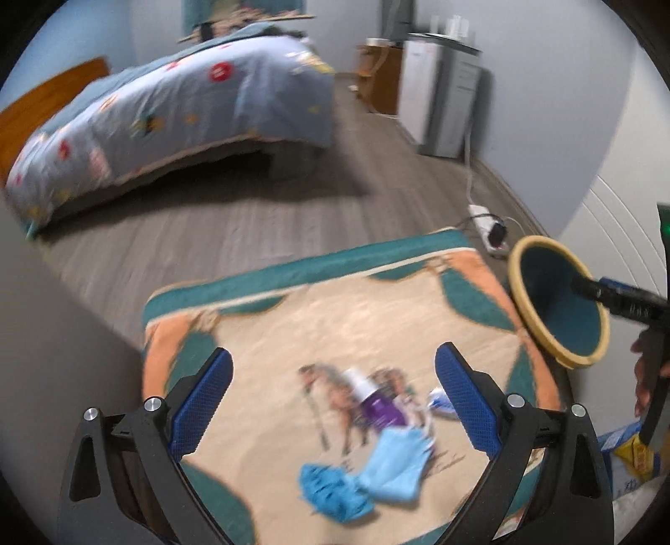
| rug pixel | (268, 335) |
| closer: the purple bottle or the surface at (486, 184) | purple bottle |
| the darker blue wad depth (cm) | 17.0 |
